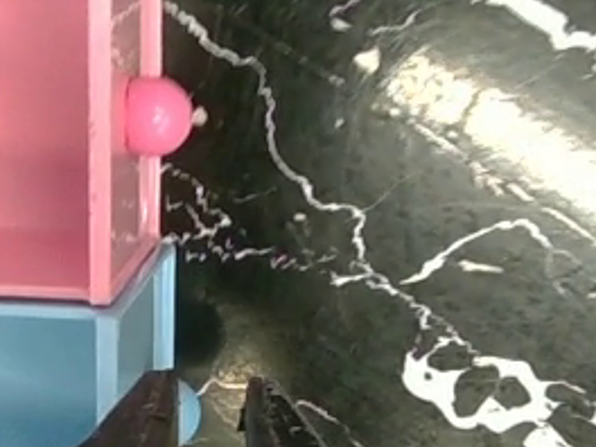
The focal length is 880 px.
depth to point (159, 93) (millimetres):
201
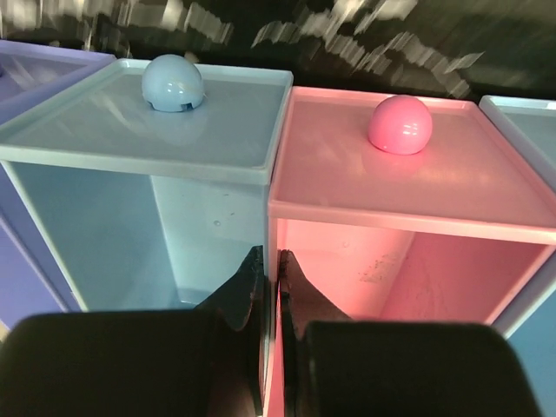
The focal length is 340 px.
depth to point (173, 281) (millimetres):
226
